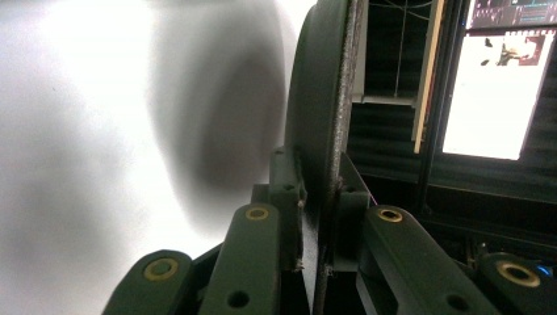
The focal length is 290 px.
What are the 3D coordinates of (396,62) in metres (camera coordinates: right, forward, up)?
(0.750, 1.808, 0.604)

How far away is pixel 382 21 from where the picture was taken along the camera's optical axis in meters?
1.750

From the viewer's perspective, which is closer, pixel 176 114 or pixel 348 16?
pixel 348 16

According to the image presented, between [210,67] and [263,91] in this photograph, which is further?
[263,91]

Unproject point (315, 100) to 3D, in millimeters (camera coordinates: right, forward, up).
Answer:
(12, 89, 18)

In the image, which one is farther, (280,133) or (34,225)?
(280,133)

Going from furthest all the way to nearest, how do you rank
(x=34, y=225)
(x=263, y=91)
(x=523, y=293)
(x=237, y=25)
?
1. (x=263, y=91)
2. (x=237, y=25)
3. (x=34, y=225)
4. (x=523, y=293)

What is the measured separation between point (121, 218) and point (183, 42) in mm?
94

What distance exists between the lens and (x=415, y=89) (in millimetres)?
1814

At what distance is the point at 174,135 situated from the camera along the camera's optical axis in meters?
0.156

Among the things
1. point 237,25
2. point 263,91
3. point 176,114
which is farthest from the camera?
point 263,91

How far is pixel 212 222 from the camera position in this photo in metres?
0.198

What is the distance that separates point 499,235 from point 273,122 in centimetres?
138.2

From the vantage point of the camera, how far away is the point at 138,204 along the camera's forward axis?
142 mm

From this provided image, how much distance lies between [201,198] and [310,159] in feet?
0.373

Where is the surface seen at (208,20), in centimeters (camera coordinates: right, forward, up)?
(-4.0, 16.2, 7.8)

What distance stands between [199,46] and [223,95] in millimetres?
36

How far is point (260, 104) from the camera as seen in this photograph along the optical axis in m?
0.231

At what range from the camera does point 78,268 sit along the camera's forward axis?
12.2 cm

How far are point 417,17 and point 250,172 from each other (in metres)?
1.850

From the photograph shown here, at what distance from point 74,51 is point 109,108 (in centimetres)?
2.4

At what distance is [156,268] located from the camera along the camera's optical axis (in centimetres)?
5.8

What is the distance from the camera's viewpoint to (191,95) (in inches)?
6.38
